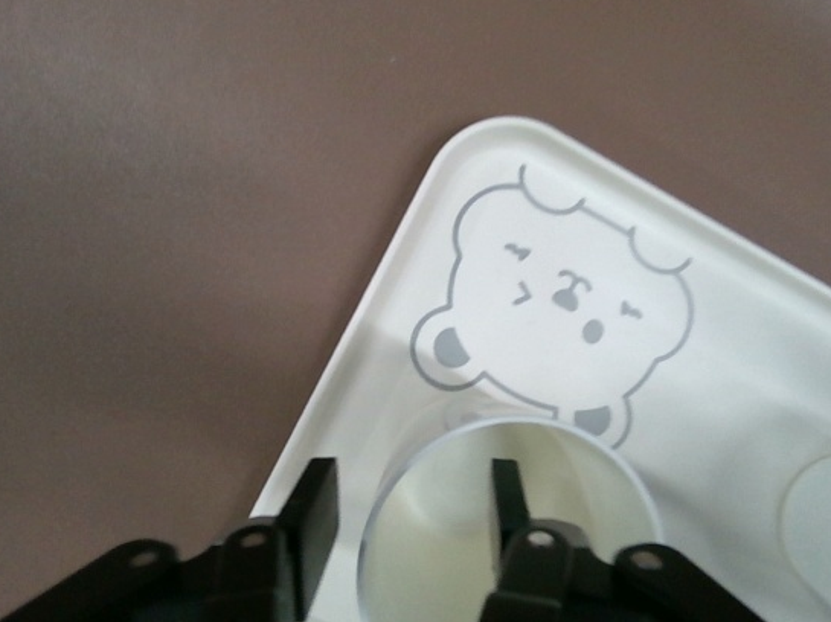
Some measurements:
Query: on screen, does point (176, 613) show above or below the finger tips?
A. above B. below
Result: B
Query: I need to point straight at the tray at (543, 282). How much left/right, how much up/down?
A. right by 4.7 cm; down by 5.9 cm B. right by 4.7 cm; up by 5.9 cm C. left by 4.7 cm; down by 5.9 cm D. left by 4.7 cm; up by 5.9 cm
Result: B
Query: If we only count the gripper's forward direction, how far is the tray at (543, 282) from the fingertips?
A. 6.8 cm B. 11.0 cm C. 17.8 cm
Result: A
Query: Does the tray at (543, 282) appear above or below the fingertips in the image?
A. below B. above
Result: B
